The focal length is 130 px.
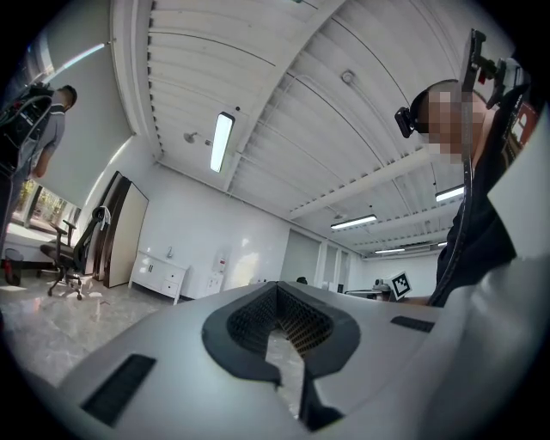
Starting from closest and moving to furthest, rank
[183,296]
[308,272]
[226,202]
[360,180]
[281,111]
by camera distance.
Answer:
[281,111] → [360,180] → [183,296] → [226,202] → [308,272]

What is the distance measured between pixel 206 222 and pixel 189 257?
0.921 metres

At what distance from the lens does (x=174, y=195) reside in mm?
2700

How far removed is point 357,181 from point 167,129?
12.348ft

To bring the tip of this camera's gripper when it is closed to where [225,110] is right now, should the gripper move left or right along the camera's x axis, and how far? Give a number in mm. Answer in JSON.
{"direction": "left", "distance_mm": 690}

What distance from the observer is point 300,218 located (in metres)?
4.113

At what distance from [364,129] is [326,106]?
573mm

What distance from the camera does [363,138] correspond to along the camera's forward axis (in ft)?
4.521

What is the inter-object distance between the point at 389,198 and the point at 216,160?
342.6 centimetres

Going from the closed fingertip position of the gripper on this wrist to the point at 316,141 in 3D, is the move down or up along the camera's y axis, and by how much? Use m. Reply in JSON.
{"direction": "up", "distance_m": 1.171}

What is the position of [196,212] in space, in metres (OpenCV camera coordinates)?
(-1.886, -0.166, 2.890)

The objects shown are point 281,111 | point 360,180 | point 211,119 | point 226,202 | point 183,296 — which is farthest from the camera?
point 226,202

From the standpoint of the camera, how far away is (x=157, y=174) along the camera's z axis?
2563mm

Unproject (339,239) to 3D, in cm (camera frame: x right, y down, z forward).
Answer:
(260.7, 79.8, 489.1)

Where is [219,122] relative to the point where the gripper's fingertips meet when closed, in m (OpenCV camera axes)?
(-0.654, -1.208, 1.160)

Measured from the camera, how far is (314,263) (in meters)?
4.503

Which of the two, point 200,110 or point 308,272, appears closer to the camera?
point 200,110

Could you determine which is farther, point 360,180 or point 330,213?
point 330,213

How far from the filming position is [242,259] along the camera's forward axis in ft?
10.403

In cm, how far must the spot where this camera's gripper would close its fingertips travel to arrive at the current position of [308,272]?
465.9

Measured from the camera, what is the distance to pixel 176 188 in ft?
9.056

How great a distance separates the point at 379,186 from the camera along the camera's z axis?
2.016m

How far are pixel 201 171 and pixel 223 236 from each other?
1747 mm

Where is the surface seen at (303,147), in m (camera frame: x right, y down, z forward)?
(0.450, -1.097, 1.804)

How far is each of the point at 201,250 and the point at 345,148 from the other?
341.9cm

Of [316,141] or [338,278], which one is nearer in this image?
[316,141]

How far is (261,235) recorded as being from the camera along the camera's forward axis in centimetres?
358.7
